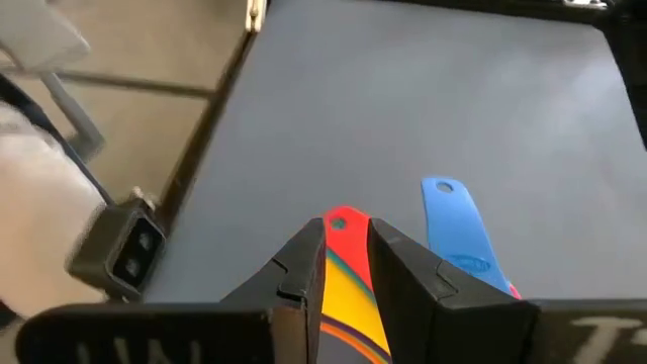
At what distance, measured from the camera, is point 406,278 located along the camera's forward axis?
2.91 inches

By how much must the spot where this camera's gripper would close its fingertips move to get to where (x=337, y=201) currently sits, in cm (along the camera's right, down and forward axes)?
(0.4, -0.2, 17.0)

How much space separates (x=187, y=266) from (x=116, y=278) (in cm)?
5.3

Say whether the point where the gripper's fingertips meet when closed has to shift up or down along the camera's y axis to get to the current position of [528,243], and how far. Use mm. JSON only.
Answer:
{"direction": "down", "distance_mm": 31}

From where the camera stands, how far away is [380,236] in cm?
9.2

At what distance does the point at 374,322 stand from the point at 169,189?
197 mm

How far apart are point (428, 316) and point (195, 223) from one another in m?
0.231

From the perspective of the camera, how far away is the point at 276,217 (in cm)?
26.8

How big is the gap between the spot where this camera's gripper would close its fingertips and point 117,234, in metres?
0.159

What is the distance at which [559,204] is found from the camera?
286 mm

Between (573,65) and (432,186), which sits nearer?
(432,186)

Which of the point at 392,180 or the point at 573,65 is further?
the point at 573,65

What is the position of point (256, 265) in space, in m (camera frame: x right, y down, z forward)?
(-0.047, 0.062, 0.246)

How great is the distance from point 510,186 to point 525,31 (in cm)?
26.9

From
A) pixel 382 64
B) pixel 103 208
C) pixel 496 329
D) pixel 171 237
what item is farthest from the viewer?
pixel 382 64

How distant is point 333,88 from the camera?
0.357 metres

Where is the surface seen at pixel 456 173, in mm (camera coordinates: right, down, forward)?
(124, -8, 301)

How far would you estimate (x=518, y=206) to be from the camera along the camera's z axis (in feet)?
0.929

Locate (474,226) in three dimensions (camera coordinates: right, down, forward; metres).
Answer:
(0.091, 0.027, 0.195)

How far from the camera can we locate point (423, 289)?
0.066 meters

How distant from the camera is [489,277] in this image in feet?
0.568

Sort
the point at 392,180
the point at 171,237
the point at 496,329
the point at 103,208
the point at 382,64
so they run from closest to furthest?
the point at 496,329
the point at 103,208
the point at 171,237
the point at 392,180
the point at 382,64

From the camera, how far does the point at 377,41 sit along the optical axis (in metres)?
0.408

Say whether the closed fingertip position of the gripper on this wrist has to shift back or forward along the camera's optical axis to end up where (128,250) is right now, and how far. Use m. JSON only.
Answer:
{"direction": "forward", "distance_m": 0.096}

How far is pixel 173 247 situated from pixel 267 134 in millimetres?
130

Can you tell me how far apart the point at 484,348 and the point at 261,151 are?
27.3 cm
